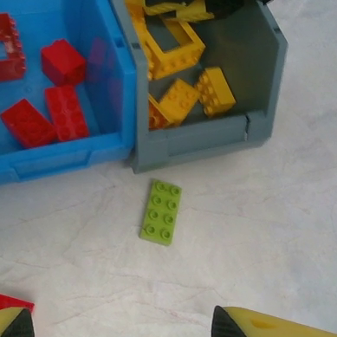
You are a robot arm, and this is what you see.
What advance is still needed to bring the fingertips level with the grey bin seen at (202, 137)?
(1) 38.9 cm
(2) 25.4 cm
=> (2)
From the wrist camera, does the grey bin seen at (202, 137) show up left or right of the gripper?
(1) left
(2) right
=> (2)
